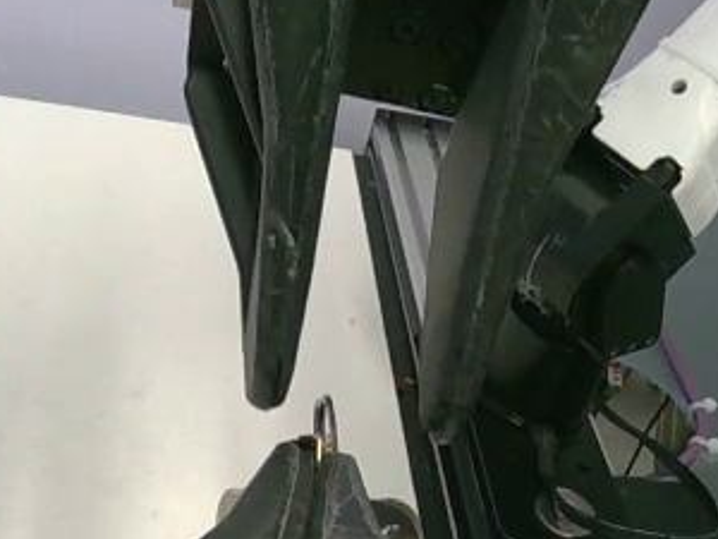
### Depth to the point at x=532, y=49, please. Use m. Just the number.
0.141

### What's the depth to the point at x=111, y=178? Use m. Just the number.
0.583

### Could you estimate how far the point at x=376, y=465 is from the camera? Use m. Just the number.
0.444

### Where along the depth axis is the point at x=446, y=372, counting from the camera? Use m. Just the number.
0.146

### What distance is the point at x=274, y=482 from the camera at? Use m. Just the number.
0.123

